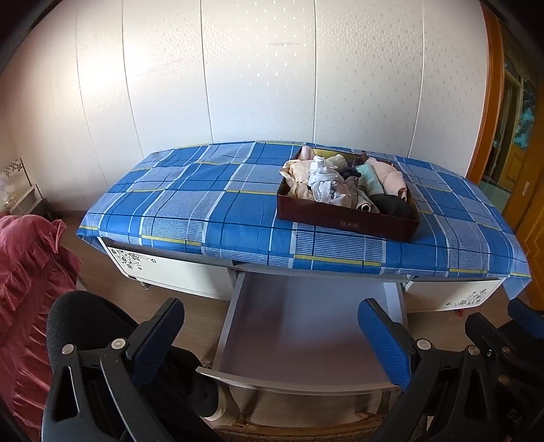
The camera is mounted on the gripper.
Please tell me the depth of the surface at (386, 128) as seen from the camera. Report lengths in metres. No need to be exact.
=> 0.63 metres
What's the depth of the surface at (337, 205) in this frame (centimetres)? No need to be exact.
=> 36 centimetres
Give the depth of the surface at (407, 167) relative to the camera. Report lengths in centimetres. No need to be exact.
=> 61 centimetres
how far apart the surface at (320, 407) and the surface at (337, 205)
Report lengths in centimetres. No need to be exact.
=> 58 centimetres
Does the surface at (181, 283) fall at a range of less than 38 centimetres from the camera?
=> no
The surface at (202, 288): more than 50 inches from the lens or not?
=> no
